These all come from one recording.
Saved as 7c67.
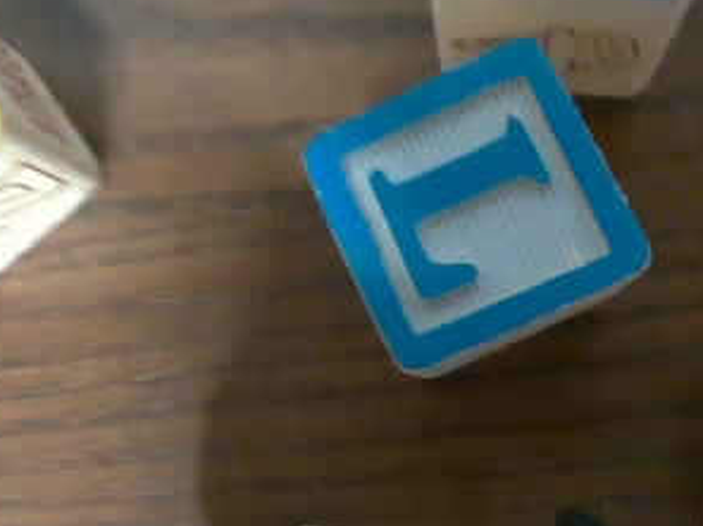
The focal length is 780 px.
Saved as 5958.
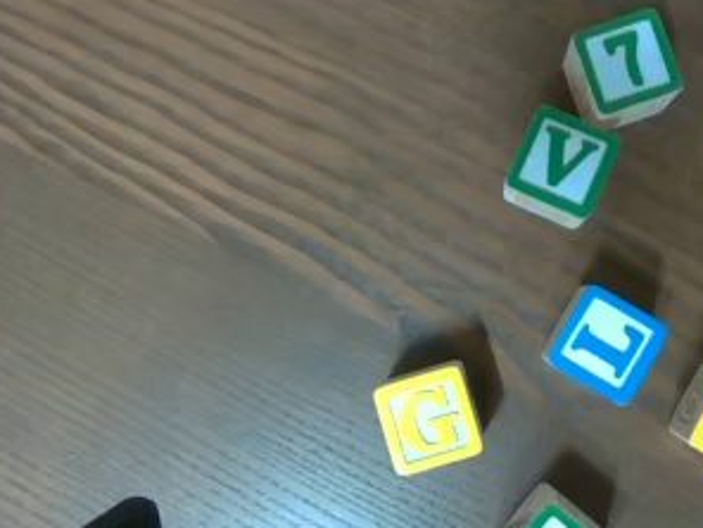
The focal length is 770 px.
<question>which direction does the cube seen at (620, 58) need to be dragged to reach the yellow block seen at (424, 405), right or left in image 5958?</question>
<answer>left</answer>
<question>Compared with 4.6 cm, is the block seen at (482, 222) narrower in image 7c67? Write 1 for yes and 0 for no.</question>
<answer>1</answer>
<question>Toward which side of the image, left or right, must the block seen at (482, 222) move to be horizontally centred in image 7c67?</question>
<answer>left</answer>
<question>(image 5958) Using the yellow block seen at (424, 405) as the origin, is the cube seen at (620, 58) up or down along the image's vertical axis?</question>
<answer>up</answer>
